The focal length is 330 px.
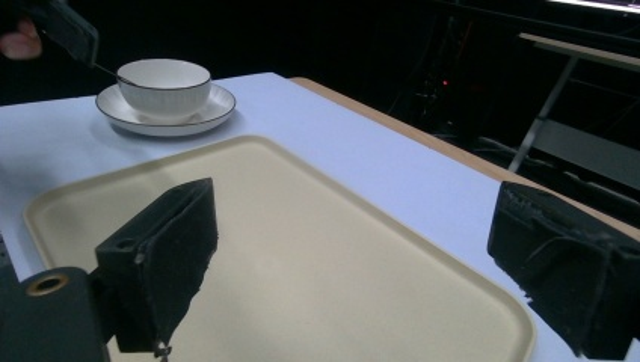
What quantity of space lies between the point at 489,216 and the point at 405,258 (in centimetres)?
15.1

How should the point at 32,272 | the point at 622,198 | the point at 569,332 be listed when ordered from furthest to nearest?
the point at 622,198
the point at 32,272
the point at 569,332

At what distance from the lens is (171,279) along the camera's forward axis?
7.2 cm

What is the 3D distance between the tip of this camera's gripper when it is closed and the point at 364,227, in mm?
235

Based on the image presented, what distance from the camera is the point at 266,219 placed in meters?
0.329

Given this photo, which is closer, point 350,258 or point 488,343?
point 488,343

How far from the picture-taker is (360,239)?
0.325 meters

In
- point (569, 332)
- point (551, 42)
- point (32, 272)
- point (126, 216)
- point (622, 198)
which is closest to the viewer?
point (569, 332)

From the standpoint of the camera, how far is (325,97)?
68.2cm

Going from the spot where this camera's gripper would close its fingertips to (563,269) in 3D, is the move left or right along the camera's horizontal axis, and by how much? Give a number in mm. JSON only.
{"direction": "right", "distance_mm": 41}

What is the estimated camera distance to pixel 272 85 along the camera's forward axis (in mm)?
658

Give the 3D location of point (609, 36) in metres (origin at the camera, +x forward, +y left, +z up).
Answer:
(0.987, -0.875, 0.435)

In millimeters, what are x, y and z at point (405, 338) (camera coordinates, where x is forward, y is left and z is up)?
(243, -64, -118)

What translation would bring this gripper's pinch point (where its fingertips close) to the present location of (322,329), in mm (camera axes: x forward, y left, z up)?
(127, 7, -103)

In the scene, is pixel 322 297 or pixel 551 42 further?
pixel 551 42

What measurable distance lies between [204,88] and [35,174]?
8.04 inches

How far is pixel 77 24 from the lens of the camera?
0.213 m

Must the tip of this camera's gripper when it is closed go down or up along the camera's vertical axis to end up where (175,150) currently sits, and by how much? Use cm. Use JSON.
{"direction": "up", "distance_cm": 4.5}

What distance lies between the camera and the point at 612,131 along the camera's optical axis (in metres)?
1.510

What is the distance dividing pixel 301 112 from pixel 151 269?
51.8 cm

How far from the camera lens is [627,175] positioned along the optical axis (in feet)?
4.714

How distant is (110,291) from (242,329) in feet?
0.611

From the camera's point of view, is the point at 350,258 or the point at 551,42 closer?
the point at 350,258

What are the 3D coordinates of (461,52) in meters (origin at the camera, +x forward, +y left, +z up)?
(1.765, -0.766, 0.696)

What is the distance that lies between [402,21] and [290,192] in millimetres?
1372

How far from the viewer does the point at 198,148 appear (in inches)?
15.75
